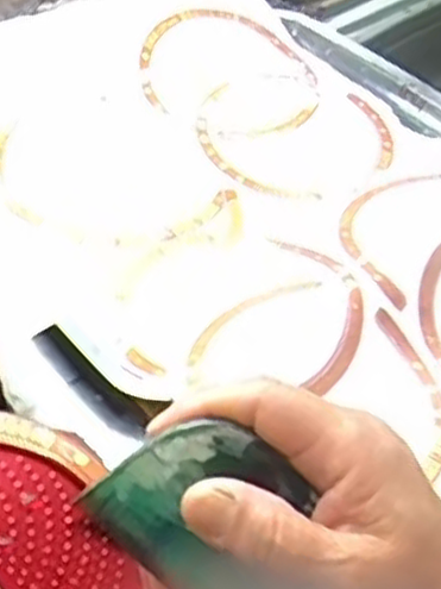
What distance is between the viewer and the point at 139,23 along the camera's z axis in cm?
65.3

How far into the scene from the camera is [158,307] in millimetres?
554

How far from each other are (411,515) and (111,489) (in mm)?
96

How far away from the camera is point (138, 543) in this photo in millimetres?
281

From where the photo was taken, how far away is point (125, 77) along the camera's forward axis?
62.1 centimetres

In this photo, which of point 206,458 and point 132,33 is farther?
point 132,33

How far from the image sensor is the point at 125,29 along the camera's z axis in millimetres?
648

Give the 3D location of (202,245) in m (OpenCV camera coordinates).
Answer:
(-0.011, -0.031, 0.540)

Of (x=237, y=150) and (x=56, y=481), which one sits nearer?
(x=56, y=481)

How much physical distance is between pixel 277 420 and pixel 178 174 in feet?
1.026

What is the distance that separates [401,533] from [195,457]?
0.069 m

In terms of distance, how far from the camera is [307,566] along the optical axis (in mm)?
278

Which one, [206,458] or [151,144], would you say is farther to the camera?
[151,144]

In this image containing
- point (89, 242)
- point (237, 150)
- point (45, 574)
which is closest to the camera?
point (45, 574)

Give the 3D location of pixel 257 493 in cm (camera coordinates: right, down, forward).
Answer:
(1.2, 6.5, 28.6)

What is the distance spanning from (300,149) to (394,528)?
37.1cm

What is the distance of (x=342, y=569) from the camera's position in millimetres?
278

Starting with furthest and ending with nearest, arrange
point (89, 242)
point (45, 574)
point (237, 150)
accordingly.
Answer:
point (237, 150), point (89, 242), point (45, 574)

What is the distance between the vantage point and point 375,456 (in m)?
0.285

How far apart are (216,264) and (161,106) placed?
13.9 centimetres

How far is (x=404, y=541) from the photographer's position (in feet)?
0.921

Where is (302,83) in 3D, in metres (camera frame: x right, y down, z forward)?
(0.065, -0.166, 0.670)

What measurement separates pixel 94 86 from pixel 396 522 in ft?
1.380
